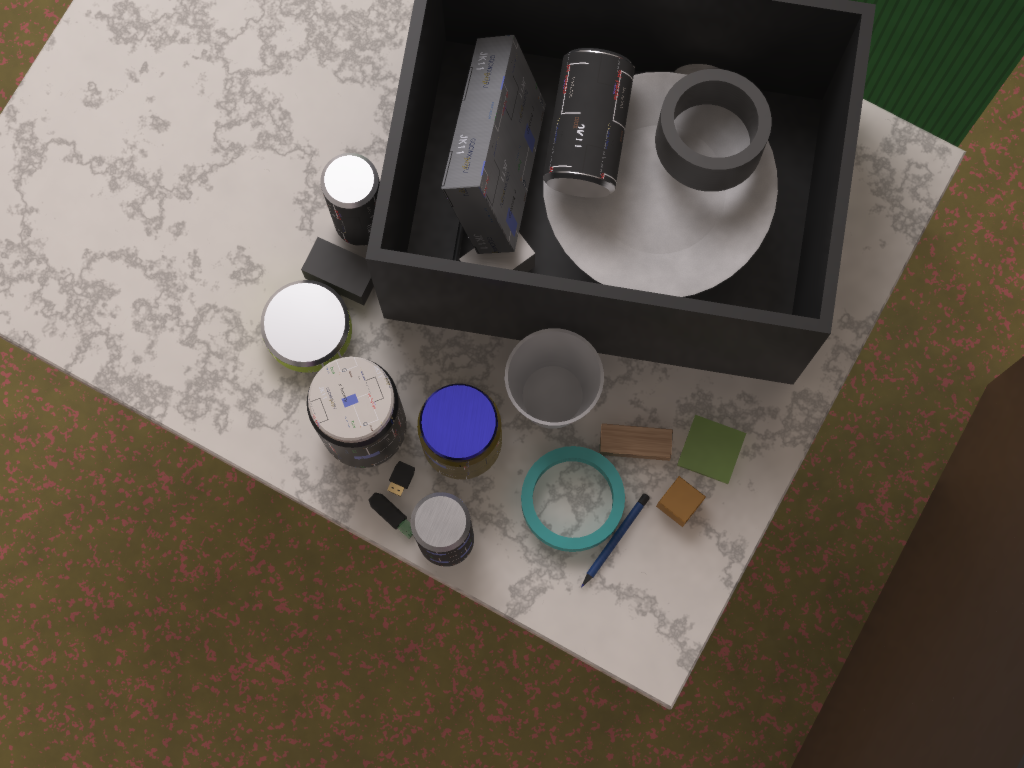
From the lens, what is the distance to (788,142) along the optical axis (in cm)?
183.3

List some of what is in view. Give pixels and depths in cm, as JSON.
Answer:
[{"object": "block", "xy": [339, 270], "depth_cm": 177.7}, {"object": "plug", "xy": [400, 478], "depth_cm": 176.4}]

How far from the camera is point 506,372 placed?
1.697 metres

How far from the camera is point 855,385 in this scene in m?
2.509

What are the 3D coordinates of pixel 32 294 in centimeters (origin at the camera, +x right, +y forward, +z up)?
(-46.6, 180.9, 8.7)

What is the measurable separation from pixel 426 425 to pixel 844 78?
0.491 meters

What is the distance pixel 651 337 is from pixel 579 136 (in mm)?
195

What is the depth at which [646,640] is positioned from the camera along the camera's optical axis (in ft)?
5.711

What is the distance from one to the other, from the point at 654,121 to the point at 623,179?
0.062 meters

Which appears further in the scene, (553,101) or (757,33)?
(553,101)

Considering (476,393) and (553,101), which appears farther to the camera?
(553,101)

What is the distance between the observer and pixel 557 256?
1.811 metres

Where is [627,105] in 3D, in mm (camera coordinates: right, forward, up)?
(104, 1678, 251)

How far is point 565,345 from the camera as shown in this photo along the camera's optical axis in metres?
1.733

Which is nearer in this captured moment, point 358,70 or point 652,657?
point 652,657

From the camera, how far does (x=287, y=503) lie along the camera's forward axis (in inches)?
97.65

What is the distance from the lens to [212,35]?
186.0 centimetres

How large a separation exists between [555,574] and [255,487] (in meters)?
0.827
